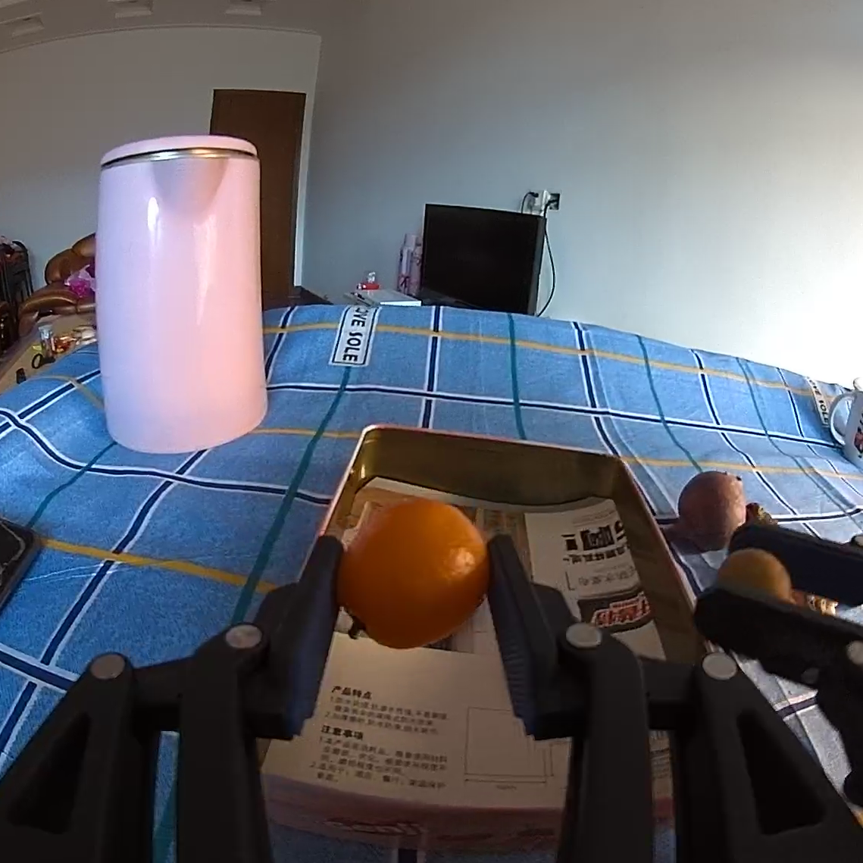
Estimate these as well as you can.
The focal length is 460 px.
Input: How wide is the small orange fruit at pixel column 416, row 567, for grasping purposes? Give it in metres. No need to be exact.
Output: 0.04
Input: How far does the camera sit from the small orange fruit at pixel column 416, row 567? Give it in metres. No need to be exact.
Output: 0.10
